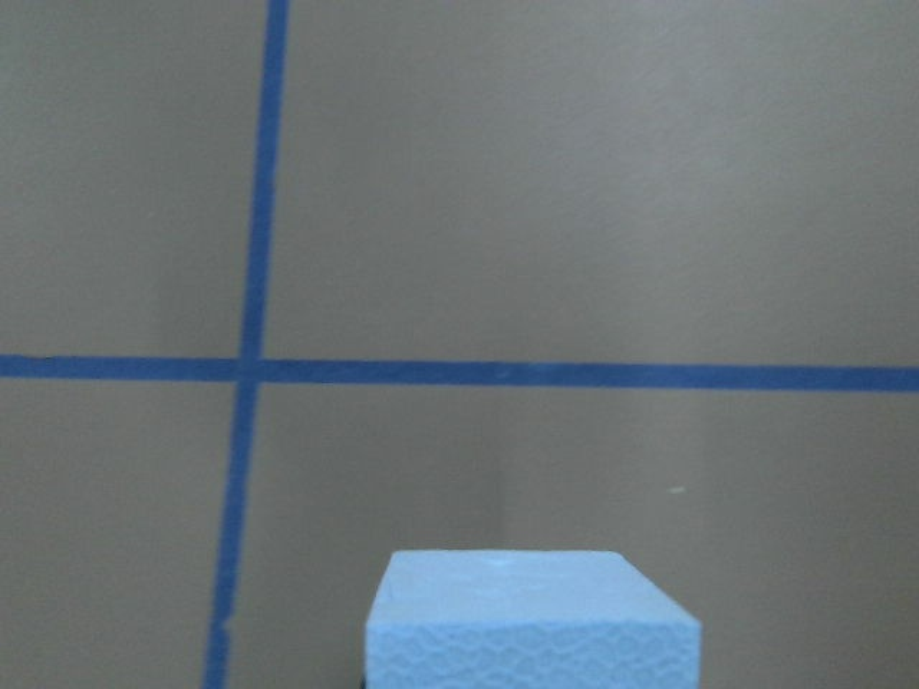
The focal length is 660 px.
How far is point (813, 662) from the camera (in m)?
0.250
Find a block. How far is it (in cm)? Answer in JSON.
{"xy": [550, 632], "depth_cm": 12.8}
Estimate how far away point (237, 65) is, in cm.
28.9
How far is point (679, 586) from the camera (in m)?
0.256
